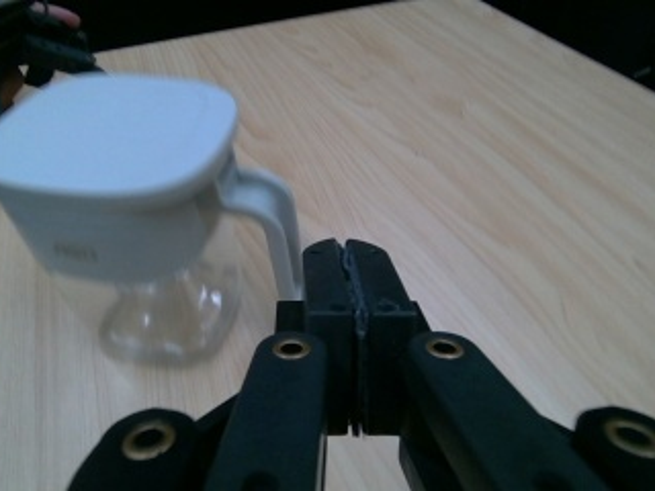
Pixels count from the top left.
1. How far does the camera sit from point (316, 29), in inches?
The depth is 19.1 in.
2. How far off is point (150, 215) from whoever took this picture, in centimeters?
14.9 cm or so.
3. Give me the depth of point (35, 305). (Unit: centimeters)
Roughly 23.8 cm.
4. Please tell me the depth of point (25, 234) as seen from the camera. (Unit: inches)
Around 5.9 in.
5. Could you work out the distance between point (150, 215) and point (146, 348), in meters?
Around 0.102 m.
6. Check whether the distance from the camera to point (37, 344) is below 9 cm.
No
